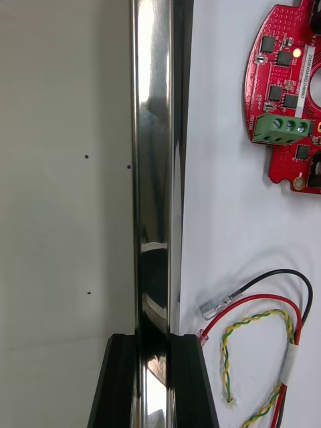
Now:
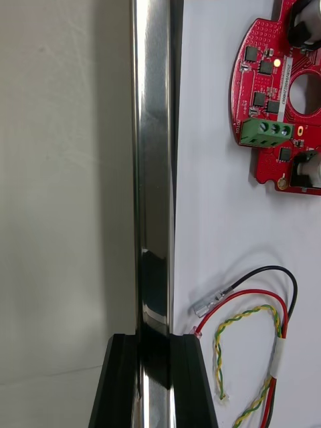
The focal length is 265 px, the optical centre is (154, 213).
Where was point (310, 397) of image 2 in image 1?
out of view
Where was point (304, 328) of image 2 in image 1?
out of view
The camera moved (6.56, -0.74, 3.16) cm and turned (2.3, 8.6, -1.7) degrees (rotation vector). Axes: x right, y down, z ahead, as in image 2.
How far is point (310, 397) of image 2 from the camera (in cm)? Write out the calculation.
Same point in image 1: out of view, so can't triangulate
Depth ≈ 17.9 cm
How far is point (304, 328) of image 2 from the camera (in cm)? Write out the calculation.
Same point in image 1: out of view, so can't triangulate
Depth ≈ 16.7 cm
